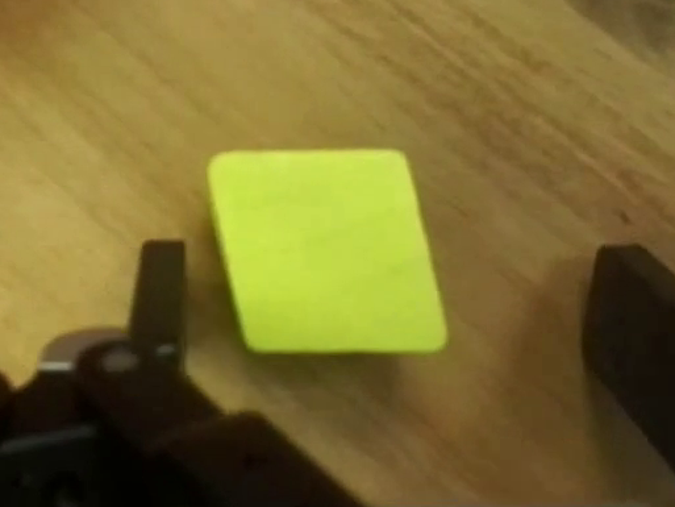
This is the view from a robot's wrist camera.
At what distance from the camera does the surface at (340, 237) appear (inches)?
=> 5.3 in.
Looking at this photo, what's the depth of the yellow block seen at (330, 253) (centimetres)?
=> 13.4 cm.
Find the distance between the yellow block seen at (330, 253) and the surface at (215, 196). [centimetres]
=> 1.8 cm.
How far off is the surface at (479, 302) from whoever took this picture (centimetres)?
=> 17.4 cm.
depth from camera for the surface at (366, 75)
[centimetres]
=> 17.3 cm.
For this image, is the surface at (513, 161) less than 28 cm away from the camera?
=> Yes.
